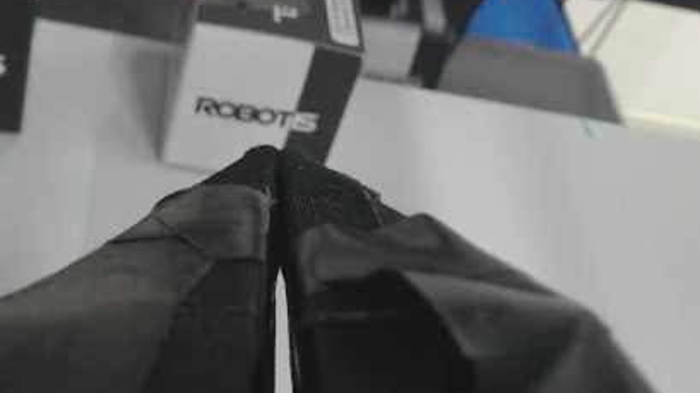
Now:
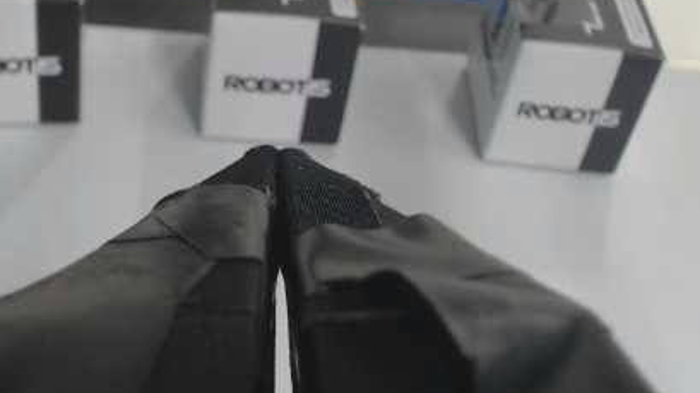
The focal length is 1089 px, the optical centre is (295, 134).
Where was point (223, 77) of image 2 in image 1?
[195, 98]
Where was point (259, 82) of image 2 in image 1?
[236, 109]
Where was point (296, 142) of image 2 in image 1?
hidden
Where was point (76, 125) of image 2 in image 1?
[16, 135]
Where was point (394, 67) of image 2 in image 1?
[383, 103]
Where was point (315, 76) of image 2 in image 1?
[302, 108]
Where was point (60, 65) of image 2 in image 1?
[5, 65]
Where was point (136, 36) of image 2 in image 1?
[94, 38]
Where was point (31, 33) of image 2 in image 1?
out of view
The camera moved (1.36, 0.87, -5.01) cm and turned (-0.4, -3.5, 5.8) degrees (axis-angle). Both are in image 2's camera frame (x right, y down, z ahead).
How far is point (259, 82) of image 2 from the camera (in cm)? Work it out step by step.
Same point in image 1: (236, 109)
Lens distortion: small
With the camera's turn undone = (236, 109) rotated by (0.4, 3.5, -5.8) degrees = (300, 104)
Disparity in x = 300 - 259 = 41 px
Pixels from centre = 300 - 295 = 5 px
Depth = (focal length * move right - pixels from centre * move ahead) / disparity = (1089 * 1.36 - 5 * (-5.01)) / 41 = (1481.04 - (-25.05)) / 41 = 1506.09 / 41 = 36.7 cm
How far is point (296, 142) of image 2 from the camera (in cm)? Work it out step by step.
Same point in image 1: hidden, so can't triangulate
Depth ≈ 38.0 cm
